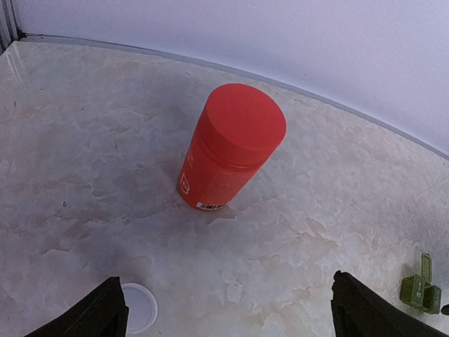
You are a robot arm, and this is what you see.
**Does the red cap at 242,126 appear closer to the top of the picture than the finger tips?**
Yes.

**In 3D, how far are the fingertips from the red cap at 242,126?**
8.7 cm.

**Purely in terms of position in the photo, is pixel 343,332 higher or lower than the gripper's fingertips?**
Lower.

